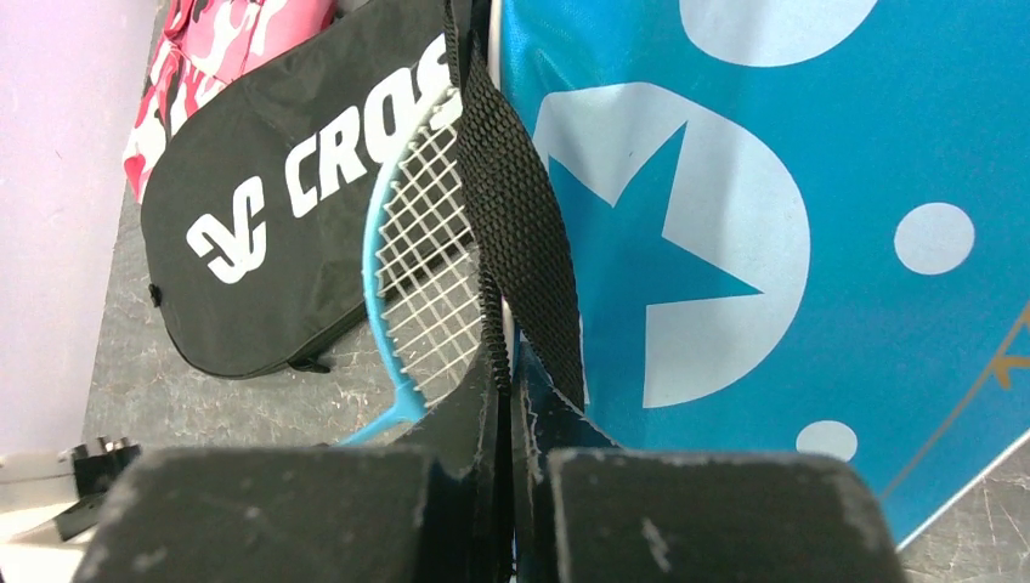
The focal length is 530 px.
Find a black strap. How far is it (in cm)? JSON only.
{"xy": [513, 209], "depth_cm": 11.7}
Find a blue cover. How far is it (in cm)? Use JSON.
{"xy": [781, 140], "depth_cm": 21.7}
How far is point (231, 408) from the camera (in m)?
0.489
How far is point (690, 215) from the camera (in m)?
0.230
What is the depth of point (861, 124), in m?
0.207
